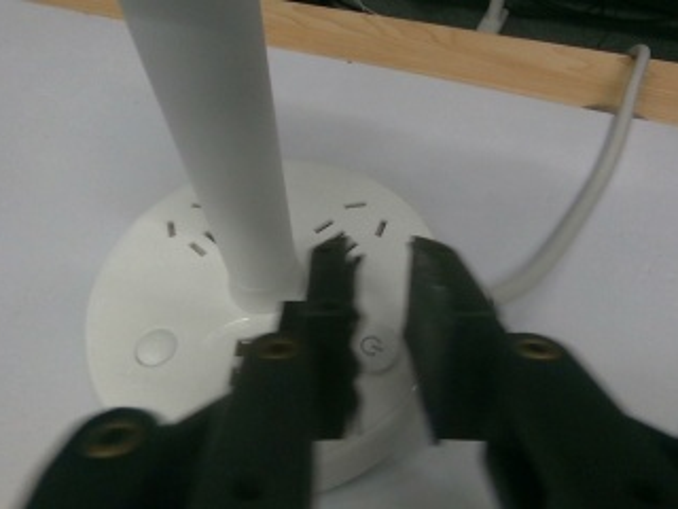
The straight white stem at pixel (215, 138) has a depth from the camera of 4 inches.
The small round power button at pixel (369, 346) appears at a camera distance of 5 inches.
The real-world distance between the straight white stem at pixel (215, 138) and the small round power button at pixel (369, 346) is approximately 3 inches.
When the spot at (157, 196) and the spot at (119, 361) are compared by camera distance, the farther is the spot at (157, 196).
